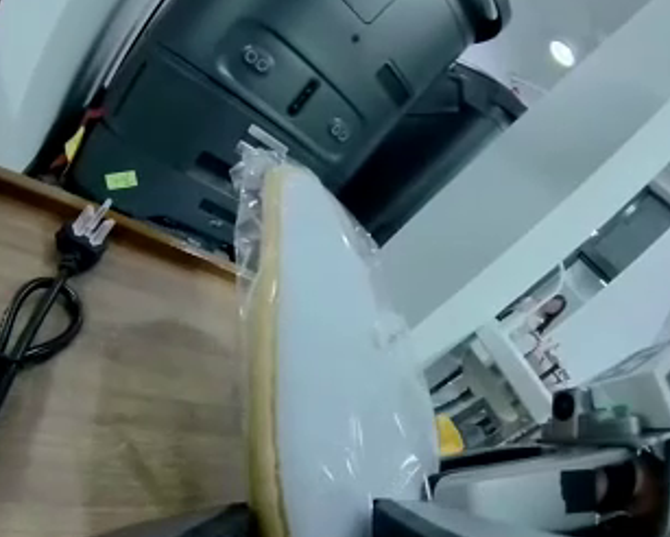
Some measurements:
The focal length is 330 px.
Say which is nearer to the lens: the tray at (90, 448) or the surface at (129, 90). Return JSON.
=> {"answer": "tray at (90, 448)"}
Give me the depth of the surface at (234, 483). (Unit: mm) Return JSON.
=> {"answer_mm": 153}
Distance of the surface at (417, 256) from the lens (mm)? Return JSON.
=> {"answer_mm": 756}
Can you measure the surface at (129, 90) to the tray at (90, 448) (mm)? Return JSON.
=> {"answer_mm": 666}
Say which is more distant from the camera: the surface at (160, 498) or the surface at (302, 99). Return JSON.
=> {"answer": "surface at (302, 99)"}
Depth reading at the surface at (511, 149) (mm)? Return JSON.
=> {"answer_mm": 709}
